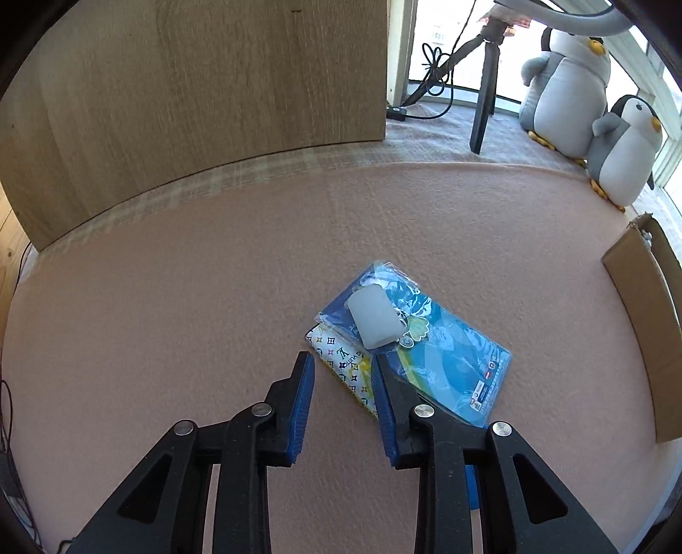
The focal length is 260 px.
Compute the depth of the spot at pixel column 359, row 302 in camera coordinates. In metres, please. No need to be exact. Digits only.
0.13
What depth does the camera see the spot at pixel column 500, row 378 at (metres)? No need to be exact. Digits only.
0.13
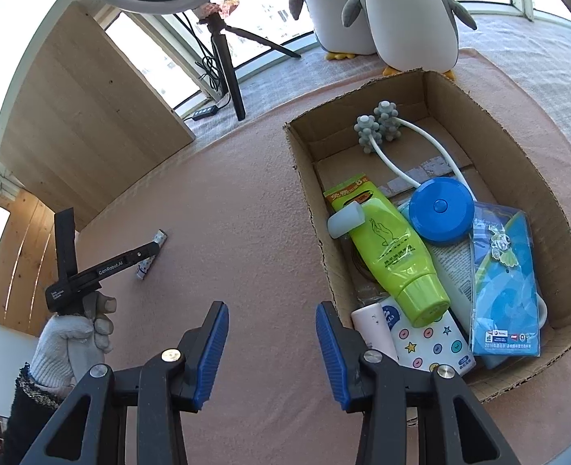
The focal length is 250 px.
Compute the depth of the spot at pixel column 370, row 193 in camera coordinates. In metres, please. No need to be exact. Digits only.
0.20
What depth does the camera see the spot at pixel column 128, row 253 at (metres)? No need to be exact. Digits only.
0.26
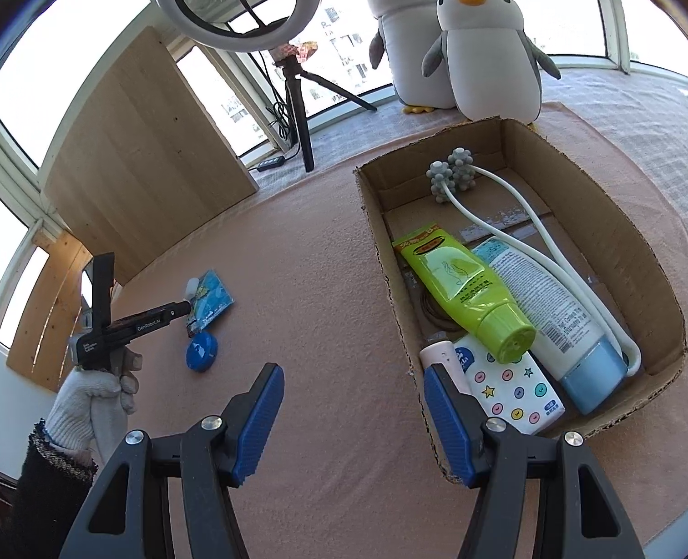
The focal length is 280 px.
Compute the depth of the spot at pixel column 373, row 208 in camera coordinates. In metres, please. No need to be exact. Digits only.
0.25
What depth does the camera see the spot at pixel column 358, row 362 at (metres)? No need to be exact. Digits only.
0.22
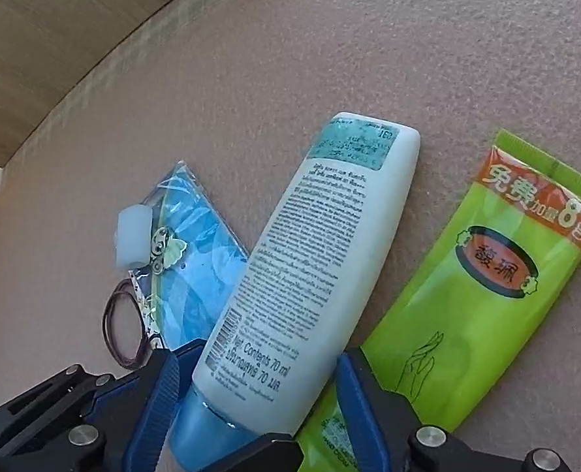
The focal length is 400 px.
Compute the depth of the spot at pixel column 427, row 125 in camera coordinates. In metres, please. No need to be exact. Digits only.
0.14
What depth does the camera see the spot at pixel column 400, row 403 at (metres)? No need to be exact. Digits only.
0.09
